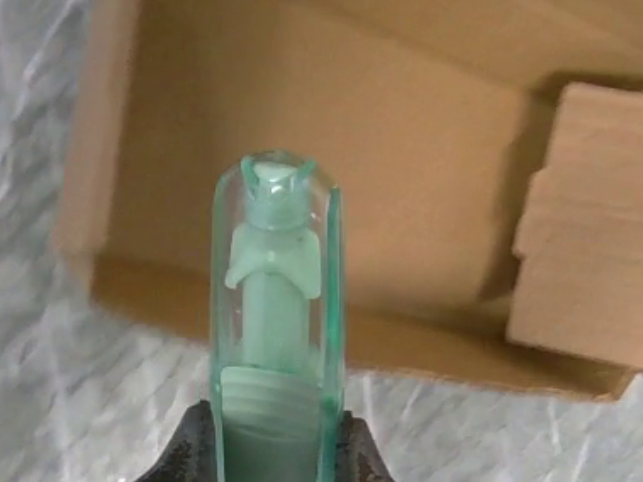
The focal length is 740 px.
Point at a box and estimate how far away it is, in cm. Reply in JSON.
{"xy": [379, 50], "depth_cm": 23.7}
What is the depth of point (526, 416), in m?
0.287
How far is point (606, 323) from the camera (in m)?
0.236
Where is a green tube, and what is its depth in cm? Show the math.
Position in the image: (279, 201)
Endpoints: (212, 354), (341, 354)
Size in pixels = 341 - 212 = 129 px
True size: about 2.2 cm
Depth = focal length * true size / size in pixels = 740 * 2.2 / 129 = 12.6 cm
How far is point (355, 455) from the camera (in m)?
0.113
